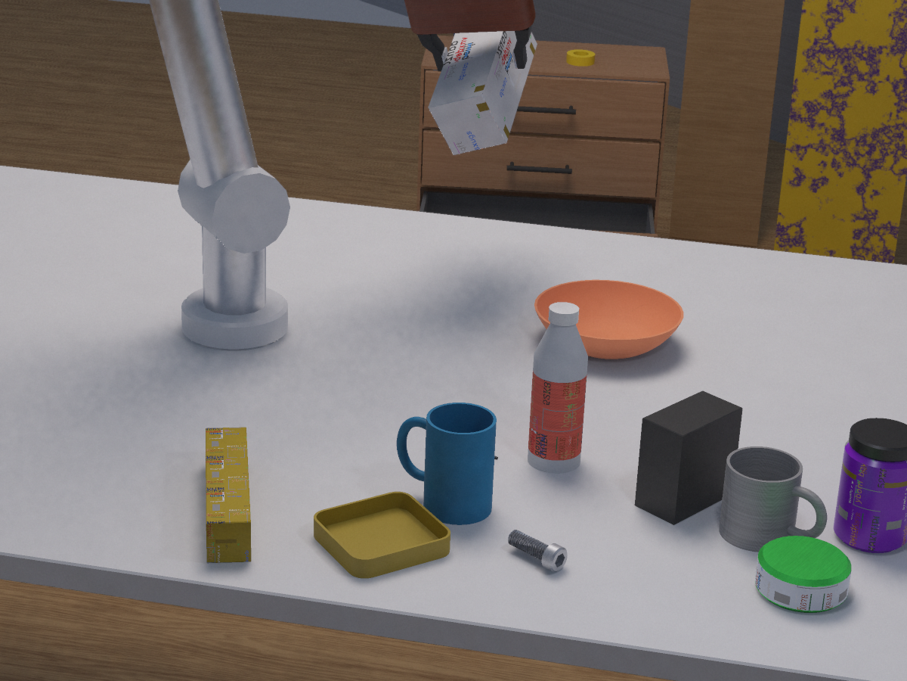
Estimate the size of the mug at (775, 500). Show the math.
True size ≈ 9.7 cm
Endpoints: (722, 495), (824, 506)
Size in the image = √((824 - 722)² + (506 - 495)²) = 103 px
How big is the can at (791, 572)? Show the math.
True size ≈ 8.3 cm
Endpoints: (757, 567), (849, 581)
Size in the image = √((849 - 757)² + (581 - 567)²) = 93 px
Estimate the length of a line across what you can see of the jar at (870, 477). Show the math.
True size ≈ 12.7 cm
Endpoints: (870, 418), (870, 552)
Size in the image = 552 - 418 = 134 px
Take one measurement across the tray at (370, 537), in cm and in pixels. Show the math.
True size ≈ 11.4 cm
Endpoints: (325, 549), (438, 520)
Size in the image = √((438 - 325)² + (549 - 520)²) = 117 px
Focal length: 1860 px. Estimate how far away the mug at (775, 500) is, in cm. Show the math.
Distance = focal length × true size / size in the image = 1860 × 9.7 / 103 = 175.2 cm
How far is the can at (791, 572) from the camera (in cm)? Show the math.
Distance = focal length × true size / size in the image = 1860 × 8.3 / 93 = 166.0 cm
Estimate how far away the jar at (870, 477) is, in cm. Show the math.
Distance = focal length × true size / size in the image = 1860 × 12.7 / 134 = 176.3 cm
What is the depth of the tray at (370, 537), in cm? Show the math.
Distance = focal length × true size / size in the image = 1860 × 11.4 / 117 = 181.2 cm
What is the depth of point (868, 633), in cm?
165.3
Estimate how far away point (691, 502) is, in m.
1.822
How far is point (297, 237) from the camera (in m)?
2.467
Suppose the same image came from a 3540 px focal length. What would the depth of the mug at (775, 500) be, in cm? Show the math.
Distance = focal length × true size / size in the image = 3540 × 9.7 / 103 = 333.4 cm
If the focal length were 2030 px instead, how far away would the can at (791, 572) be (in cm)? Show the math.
Distance = focal length × true size / size in the image = 2030 × 8.3 / 93 = 181.2 cm
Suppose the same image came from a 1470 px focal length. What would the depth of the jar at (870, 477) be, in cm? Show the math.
Distance = focal length × true size / size in the image = 1470 × 12.7 / 134 = 139.3 cm
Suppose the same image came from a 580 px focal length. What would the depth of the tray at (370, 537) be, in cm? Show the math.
Distance = focal length × true size / size in the image = 580 × 11.4 / 117 = 56.5 cm
